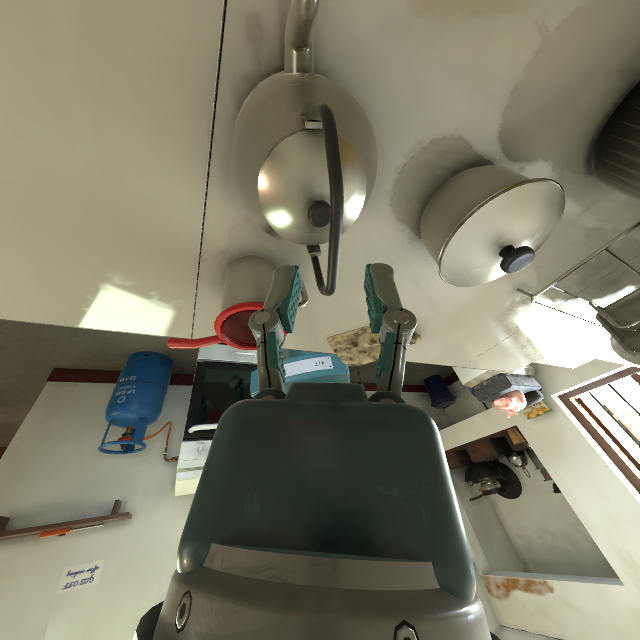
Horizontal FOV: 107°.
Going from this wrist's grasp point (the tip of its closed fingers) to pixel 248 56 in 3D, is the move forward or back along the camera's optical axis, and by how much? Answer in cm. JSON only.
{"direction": "forward", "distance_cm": 6.2}

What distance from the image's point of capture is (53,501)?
1.301 m

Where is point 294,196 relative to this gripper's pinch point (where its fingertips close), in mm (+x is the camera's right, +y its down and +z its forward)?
(-24, -71, 47)

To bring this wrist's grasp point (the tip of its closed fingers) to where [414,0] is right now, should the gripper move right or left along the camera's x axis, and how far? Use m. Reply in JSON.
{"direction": "right", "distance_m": 0.064}

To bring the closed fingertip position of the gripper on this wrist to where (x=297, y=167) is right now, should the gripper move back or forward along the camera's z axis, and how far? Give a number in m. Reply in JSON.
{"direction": "forward", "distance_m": 0.036}

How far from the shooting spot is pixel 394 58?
0.195 meters

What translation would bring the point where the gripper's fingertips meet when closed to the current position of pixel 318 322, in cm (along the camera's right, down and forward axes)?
(-0.9, 2.1, 32.5)

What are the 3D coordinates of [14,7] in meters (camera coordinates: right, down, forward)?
(-0.194, -0.199, 0.149)

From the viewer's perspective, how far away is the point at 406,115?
8.89 inches

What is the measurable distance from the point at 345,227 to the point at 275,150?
76 mm

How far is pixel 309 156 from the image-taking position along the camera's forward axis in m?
0.152

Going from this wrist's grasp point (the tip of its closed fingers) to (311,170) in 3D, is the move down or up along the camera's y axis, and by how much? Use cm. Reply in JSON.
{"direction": "up", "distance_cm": 8.4}

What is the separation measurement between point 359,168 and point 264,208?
75mm

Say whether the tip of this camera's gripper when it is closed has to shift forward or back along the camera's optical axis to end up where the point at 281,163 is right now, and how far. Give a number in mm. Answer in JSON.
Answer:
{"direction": "forward", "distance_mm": 36}

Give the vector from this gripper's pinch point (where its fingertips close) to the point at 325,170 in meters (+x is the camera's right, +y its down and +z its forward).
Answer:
(-0.002, -0.085, 0.039)

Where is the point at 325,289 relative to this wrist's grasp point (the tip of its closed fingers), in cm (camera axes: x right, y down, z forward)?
(-0.2, -0.5, 4.0)

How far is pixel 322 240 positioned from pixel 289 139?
75 millimetres

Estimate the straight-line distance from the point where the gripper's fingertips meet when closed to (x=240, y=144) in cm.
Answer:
13.9

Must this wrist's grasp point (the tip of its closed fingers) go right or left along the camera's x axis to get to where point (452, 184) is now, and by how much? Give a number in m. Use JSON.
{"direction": "right", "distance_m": 0.143}

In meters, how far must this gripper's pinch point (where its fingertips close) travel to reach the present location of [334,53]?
0.209
